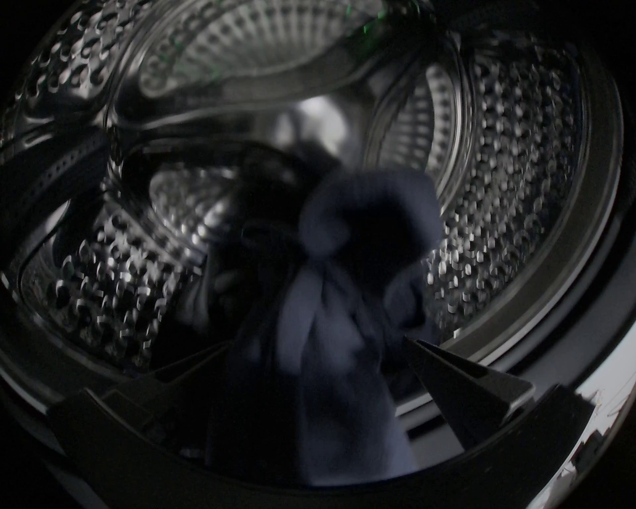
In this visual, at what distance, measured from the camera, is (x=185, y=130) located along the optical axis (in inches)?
4.72

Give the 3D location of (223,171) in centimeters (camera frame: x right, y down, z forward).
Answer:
(-10.2, -8.9, 15.9)

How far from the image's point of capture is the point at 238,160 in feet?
0.508

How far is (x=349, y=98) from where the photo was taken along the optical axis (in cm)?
12.4

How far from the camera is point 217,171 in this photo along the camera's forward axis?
0.159 metres

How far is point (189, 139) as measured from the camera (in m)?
0.128

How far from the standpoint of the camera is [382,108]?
0.139 metres

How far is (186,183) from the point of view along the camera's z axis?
0.528 ft

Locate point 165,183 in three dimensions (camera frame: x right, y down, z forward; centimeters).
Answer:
(-18.0, -8.3, 15.2)

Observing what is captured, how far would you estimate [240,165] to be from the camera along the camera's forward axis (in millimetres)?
159

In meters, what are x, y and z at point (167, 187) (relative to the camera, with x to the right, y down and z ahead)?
(-0.180, -0.080, 0.155)

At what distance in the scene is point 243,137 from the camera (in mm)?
138
